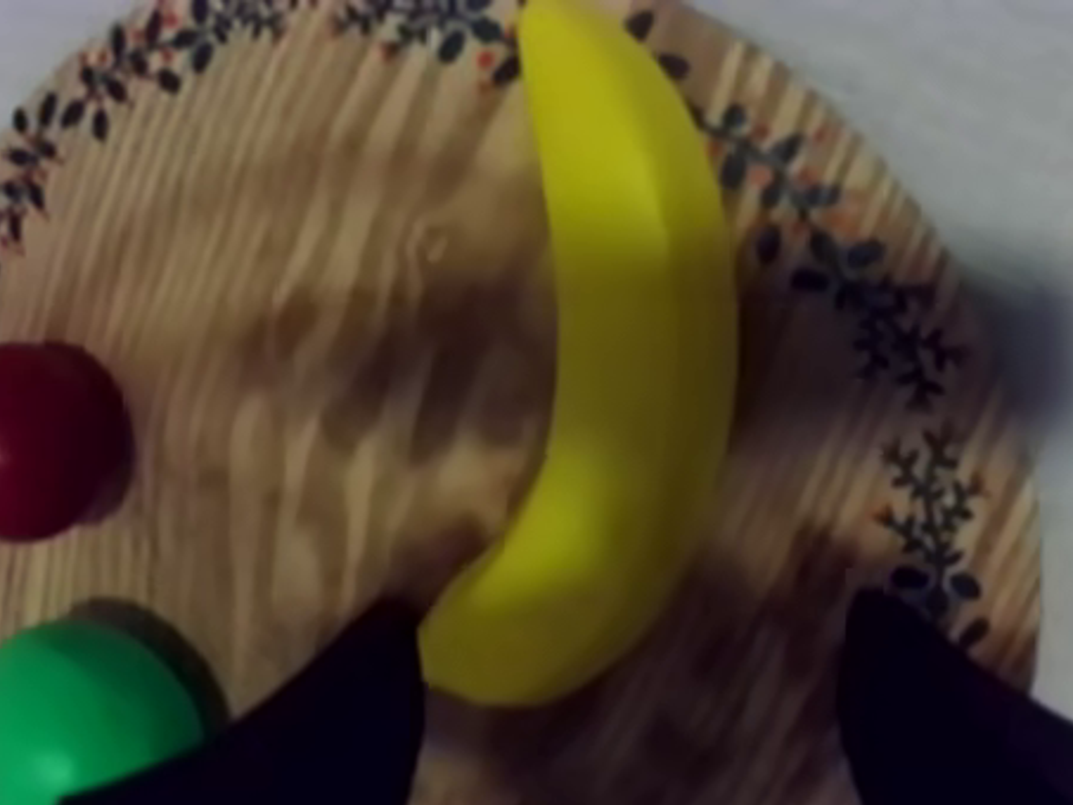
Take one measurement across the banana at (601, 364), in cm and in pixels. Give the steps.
True size: about 13.6 cm
Opposite edges: (548, 701), (650, 55)
Size in pixels = sqrt((650 - 548)^2 + (701 - 55)^2) = 654 px
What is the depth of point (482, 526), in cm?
22.0
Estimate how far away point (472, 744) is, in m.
0.229
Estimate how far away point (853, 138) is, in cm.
19.0
